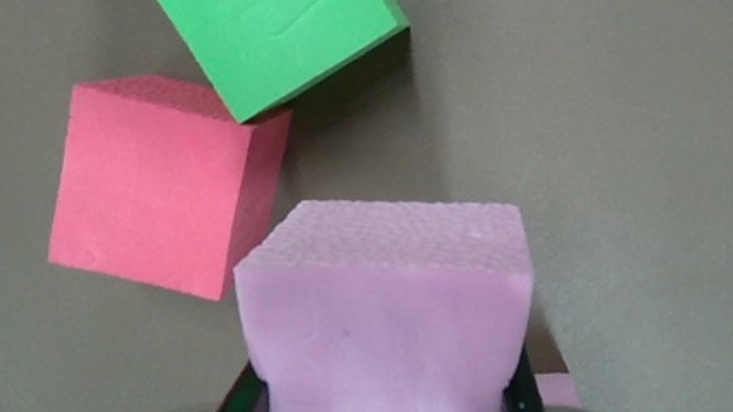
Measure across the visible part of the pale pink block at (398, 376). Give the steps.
Real size ~ 5.0 cm
Opposite edges: (263, 376), (509, 376)
Size in the image = 509 - 263 = 246 px
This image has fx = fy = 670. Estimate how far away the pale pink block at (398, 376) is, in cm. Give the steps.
Depth = focal length * real size / size in the image = 670 * 5.0 / 246 = 13.6 cm
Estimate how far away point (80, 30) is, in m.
0.27
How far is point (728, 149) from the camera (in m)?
0.27
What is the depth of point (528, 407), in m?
0.13
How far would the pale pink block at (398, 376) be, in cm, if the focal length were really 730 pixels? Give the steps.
Depth = focal length * real size / size in the image = 730 * 5.0 / 246 = 14.8 cm
